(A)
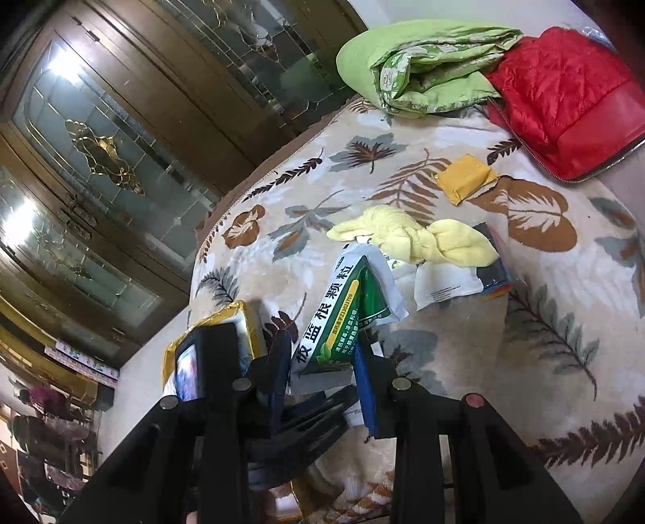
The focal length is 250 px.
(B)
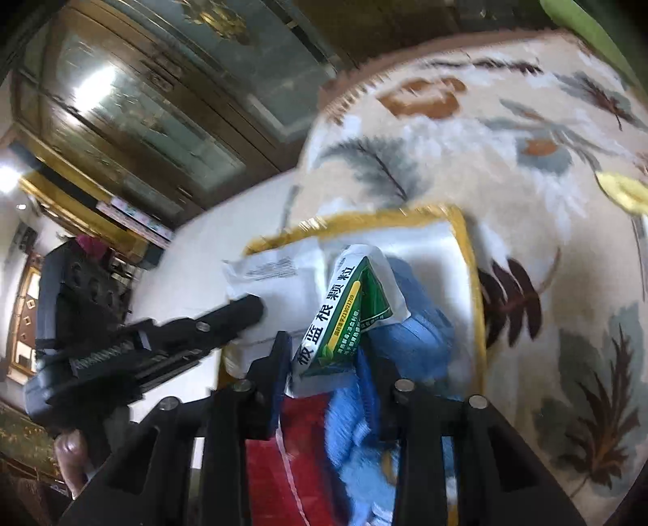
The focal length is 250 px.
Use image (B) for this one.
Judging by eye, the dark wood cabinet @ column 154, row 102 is 844 millimeters from the camera.
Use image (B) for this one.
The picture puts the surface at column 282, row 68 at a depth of 721 millimeters.
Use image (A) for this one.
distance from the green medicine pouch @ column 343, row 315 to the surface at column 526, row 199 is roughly 291 millimeters
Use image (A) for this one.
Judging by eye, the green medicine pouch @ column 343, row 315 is 112 millimeters from the camera.
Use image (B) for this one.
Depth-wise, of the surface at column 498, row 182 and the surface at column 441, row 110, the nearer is the surface at column 498, row 182.
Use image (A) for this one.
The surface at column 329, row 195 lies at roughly 414 millimeters from the camera.
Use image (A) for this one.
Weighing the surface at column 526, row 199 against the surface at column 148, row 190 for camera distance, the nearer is the surface at column 526, row 199.
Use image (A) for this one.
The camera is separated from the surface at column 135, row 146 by 756 millimeters.
